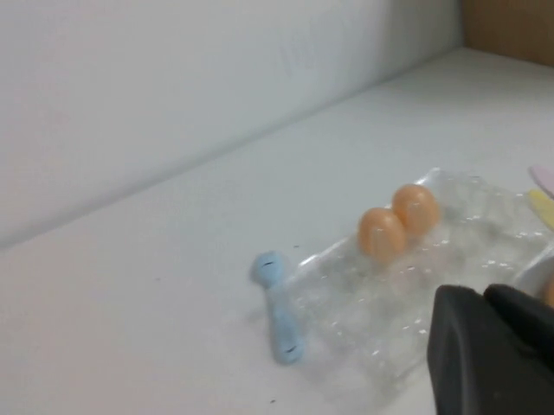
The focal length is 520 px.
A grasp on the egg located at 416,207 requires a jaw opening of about 3.9 cm.
